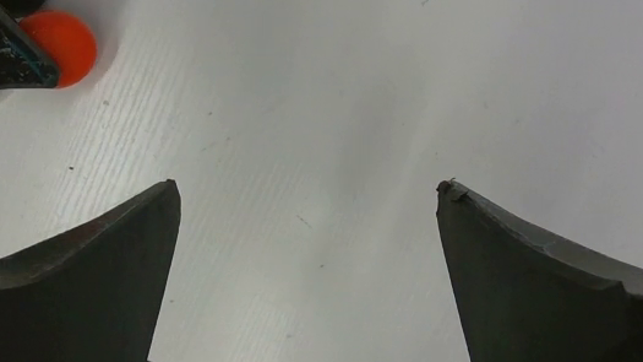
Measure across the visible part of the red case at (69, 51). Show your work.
Physical span ≈ 4.3 cm
Opposite edges: (45, 11), (84, 76)
Span in pixels = √((84 − 45)² + (76 − 11)²) = 76 px
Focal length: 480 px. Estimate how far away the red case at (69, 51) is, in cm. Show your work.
Depth = focal length × physical span / span in pixels = 480 × 4.3 / 76 = 27.2 cm
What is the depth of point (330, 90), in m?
0.33
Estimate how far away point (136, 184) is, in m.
0.32
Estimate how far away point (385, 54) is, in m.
0.33
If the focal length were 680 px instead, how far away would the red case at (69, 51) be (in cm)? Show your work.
Depth = focal length × physical span / span in pixels = 680 × 4.3 / 76 = 38.5 cm
